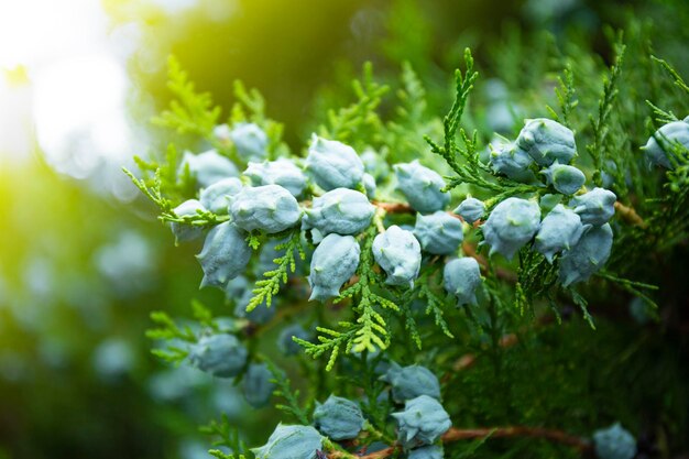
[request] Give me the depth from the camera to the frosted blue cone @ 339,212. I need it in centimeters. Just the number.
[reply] 24.2
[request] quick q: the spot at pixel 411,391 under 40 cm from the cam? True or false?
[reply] True
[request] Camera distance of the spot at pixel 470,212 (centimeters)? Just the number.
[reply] 24.3
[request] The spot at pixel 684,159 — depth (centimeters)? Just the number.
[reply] 23.4
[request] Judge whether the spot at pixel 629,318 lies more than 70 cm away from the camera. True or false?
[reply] False
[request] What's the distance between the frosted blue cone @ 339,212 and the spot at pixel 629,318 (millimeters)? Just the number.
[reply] 120
